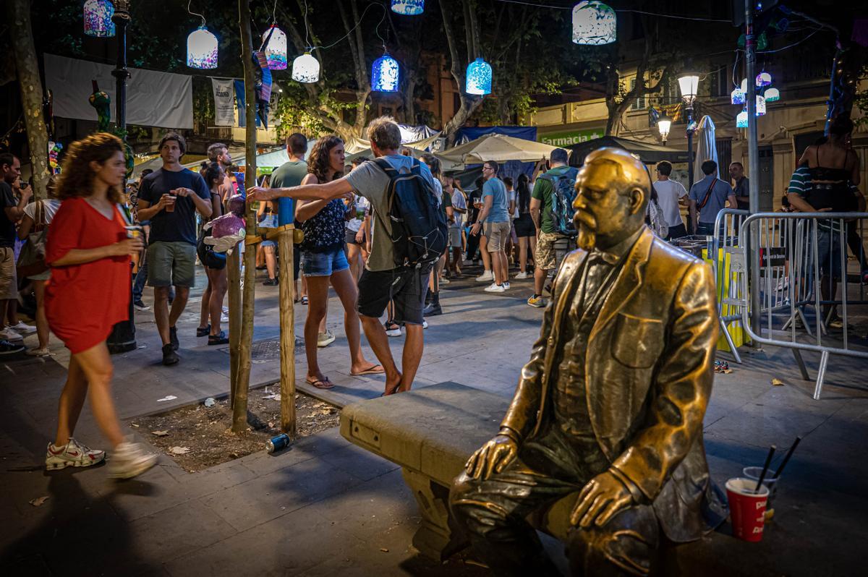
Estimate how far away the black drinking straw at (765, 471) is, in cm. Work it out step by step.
Edges: (774, 445), (756, 491)
Physical size ≈ 15.4 cm
Size in the image = √((774 - 756)² + (491 - 445)²) = 49 px
Focal length ≈ 620 px
Depth = focal length · physical size / size in the image = 620 · 15.4 / 49 = 194.9 cm
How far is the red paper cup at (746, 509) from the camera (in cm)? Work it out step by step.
Edges: (746, 478), (746, 541)
Physical size ≈ 18.8 cm
Size in the image = 541 - 478 = 63 px
Depth = focal length · physical size / size in the image = 620 · 18.8 / 63 = 185.0 cm
